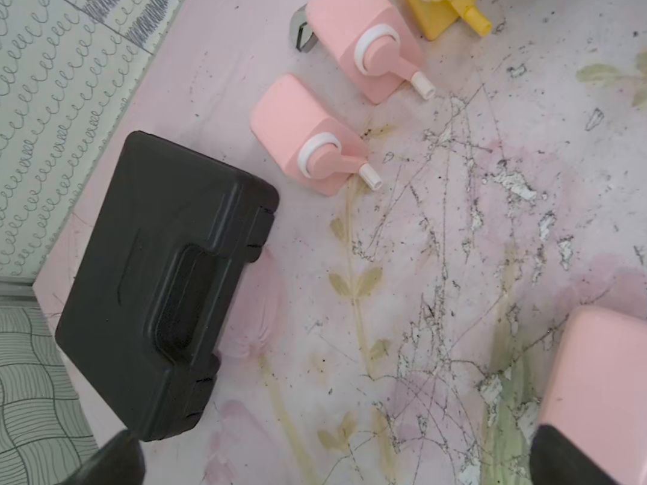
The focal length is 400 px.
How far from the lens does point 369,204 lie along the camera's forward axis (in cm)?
33.9

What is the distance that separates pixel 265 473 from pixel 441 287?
0.697 ft

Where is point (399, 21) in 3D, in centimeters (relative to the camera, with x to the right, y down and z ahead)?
(5.4, -14.8, 27.9)

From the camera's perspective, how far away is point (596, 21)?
0.263 metres

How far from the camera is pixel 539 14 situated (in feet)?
0.933

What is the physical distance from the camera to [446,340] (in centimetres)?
28.9

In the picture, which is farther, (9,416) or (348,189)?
(9,416)

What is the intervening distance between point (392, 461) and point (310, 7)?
32.2 cm

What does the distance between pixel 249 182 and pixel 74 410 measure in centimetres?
42.4

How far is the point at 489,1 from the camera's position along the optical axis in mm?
306

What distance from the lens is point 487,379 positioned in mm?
272

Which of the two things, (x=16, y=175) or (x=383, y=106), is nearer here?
(x=383, y=106)

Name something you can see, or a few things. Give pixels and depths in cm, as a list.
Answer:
- mat (454, 222): 29.8 cm
- sharpener (628, 395): 16.9 cm

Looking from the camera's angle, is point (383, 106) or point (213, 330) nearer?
point (383, 106)

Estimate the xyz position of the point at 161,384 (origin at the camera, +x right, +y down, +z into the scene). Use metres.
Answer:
(-0.134, 0.110, 0.349)

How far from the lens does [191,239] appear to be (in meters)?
0.354

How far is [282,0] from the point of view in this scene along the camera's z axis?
0.431m
